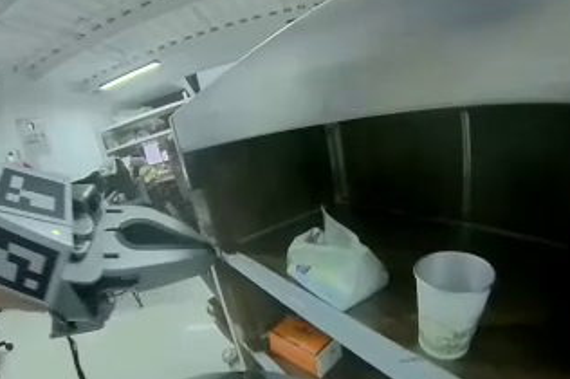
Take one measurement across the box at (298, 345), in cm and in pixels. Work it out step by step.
True size ≈ 16.0 cm
Endpoints: (271, 330), (332, 366)
Size in pixels = √((332 − 271)² + (366 − 330)²) = 71 px
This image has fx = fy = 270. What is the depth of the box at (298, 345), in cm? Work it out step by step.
Depth = focal length × true size ÷ size in pixels = 270 × 16.0 ÷ 71 = 60.8 cm
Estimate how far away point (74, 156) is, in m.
3.603
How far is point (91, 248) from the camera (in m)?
0.196
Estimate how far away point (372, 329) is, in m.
0.284
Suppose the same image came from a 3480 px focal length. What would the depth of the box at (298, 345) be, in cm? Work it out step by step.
Depth = focal length × true size ÷ size in pixels = 3480 × 16.0 ÷ 71 = 784.2 cm
